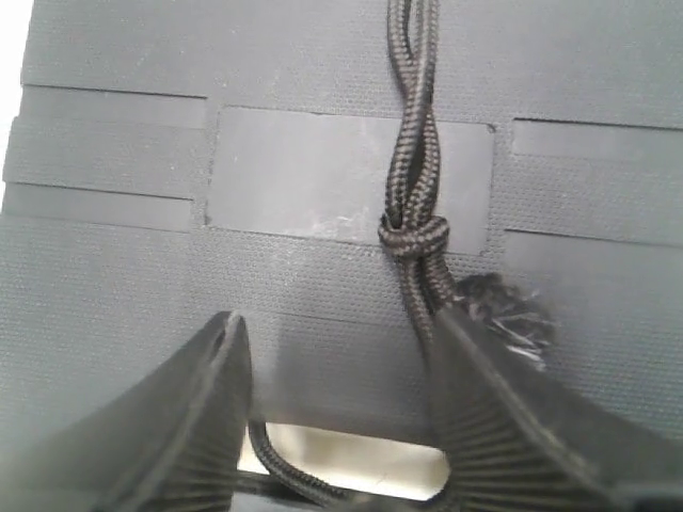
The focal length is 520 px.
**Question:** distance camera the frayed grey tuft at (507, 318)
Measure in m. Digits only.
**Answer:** 0.163

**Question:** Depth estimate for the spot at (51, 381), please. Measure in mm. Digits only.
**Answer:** 183

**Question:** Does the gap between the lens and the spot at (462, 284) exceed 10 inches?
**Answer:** no

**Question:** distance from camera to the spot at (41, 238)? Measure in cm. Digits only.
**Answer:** 18.9

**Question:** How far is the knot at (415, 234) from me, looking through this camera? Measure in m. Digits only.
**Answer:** 0.166

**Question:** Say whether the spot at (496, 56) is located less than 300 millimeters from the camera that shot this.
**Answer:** yes

